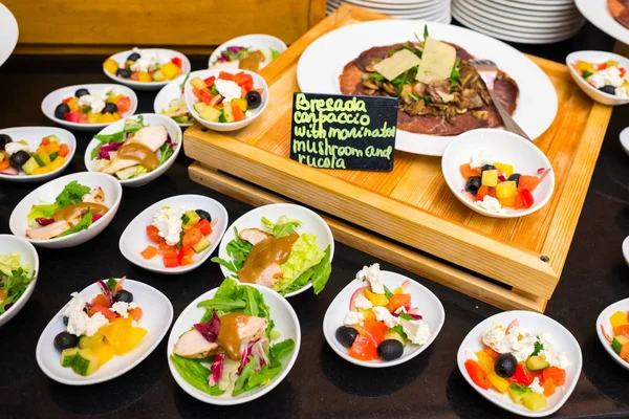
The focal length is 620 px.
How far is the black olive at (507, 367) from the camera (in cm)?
59.1
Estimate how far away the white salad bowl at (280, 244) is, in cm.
71.8
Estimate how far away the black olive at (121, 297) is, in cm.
64.1
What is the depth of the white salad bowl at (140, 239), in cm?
71.8
